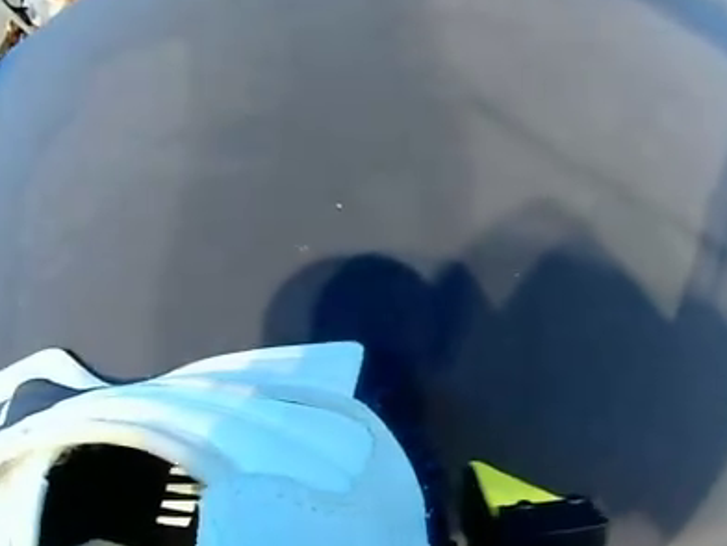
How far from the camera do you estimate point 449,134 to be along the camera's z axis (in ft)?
0.528

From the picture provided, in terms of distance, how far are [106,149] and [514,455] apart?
252 millimetres

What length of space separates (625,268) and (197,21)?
0.269 m

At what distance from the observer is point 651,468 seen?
0.127 metres

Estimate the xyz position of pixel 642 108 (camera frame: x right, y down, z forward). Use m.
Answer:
(0.144, -0.094, 0.158)

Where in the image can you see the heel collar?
(288, 494)

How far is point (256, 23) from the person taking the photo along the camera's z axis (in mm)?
183

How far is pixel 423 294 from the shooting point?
149mm

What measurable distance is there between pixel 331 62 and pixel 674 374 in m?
0.220

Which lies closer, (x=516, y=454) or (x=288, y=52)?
(x=516, y=454)

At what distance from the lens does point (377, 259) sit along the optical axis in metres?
0.153

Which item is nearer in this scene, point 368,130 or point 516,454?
point 516,454

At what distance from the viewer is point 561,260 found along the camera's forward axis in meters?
0.147

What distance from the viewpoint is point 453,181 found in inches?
6.17

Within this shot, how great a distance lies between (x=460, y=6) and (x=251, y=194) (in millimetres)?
150

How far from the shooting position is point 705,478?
121 millimetres

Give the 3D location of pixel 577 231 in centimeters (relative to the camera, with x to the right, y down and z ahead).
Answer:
(9.0, -2.0, 14.9)

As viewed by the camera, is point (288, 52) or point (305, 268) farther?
point (288, 52)
